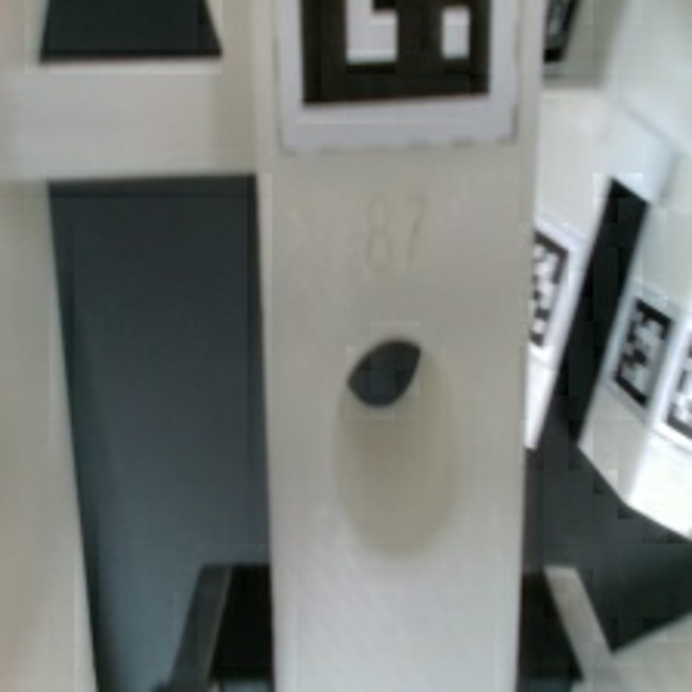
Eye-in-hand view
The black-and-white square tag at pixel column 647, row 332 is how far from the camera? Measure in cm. 18.2 cm.
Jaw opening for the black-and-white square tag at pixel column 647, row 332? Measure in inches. 0.6 in.
